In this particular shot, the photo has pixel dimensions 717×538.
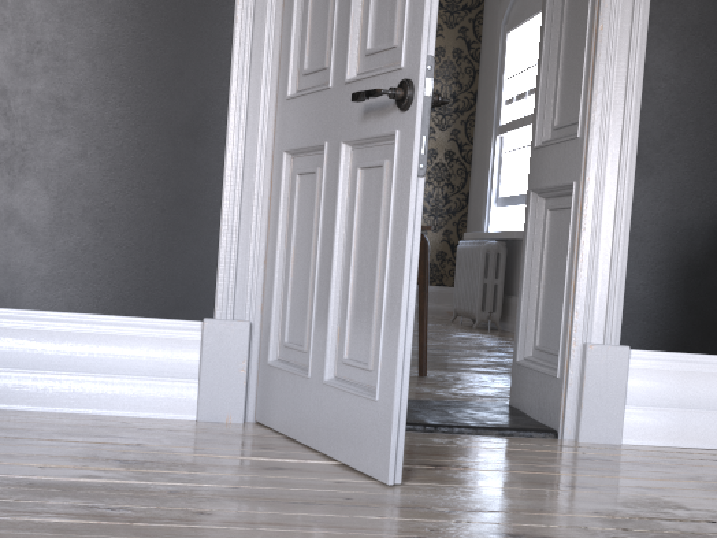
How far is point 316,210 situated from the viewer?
3.67 m

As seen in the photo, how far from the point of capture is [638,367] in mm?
4193

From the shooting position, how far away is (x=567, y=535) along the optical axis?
2.65m

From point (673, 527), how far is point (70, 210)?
7.07 ft

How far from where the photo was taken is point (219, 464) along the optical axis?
319 cm

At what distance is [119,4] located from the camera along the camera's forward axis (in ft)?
12.9

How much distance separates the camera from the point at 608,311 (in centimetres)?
417

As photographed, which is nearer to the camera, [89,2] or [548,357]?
[89,2]

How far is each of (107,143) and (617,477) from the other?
1.91 m

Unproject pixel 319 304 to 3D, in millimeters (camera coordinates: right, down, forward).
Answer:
(-114, 105, 3550)

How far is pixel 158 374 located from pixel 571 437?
1431 mm

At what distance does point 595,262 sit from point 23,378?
1.95 metres

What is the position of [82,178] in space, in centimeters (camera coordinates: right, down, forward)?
(-89, -29, 393)

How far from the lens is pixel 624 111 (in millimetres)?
4168

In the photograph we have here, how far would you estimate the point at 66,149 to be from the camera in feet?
12.9

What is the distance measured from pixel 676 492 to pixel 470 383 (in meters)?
2.62

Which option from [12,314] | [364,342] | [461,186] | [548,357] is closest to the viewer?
[364,342]

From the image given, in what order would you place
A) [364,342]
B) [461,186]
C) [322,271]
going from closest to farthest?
1. [364,342]
2. [322,271]
3. [461,186]

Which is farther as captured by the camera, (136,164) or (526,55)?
(526,55)

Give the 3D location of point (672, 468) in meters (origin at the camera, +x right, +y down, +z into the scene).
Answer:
(0.96, 0.61, 3.71)

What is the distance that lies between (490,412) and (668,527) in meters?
1.75

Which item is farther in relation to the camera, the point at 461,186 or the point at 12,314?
the point at 461,186

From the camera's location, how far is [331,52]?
11.7 feet
